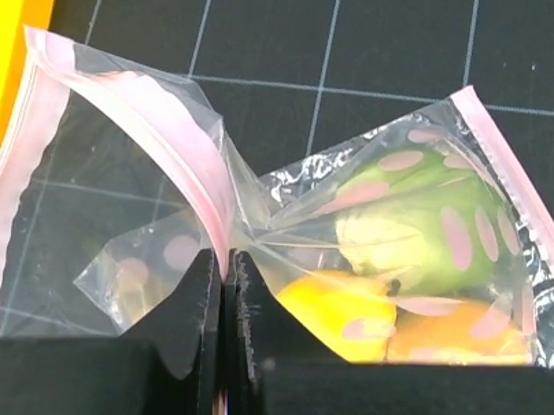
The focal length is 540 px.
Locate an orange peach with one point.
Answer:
(458,337)

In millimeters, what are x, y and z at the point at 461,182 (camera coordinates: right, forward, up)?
(127, 383, 17)

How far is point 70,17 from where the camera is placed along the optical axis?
0.471m

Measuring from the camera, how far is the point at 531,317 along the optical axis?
0.357 meters

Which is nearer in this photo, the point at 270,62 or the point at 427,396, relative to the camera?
the point at 427,396

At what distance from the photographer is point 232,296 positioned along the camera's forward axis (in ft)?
0.381

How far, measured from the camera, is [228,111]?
427mm

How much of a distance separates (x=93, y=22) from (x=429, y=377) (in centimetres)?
49.7

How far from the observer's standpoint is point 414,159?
393 mm

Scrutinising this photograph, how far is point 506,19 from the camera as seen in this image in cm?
41.2

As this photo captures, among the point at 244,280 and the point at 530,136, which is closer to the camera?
the point at 244,280

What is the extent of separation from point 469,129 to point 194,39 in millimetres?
231

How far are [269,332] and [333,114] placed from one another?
0.339m

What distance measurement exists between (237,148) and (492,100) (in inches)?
7.48

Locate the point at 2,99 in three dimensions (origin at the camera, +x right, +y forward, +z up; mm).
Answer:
(-211, 394, 83)

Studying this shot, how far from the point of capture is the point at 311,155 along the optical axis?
1.338 feet

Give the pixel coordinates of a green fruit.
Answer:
(410, 223)

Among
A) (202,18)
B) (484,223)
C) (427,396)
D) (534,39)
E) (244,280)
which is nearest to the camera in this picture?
(427,396)

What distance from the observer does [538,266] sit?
36.8 cm
